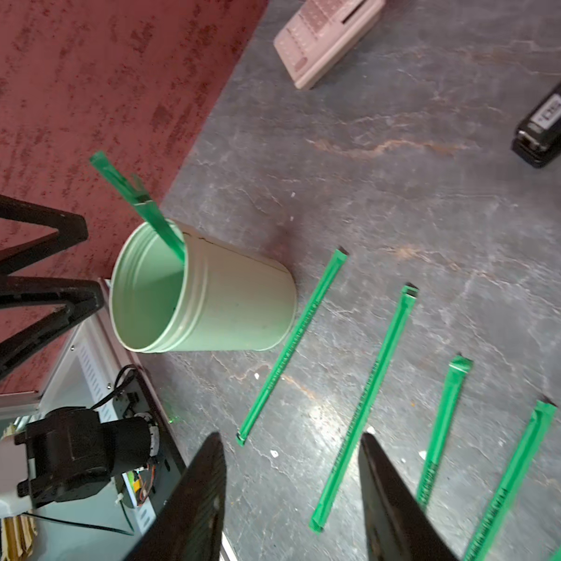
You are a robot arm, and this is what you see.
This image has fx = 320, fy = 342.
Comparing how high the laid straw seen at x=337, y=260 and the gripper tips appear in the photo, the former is higher.
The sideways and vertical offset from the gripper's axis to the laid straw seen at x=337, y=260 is 4.6 cm right and 5.1 cm down.
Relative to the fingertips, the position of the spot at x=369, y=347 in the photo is higher.
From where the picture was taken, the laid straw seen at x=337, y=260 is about 34.0 cm away.
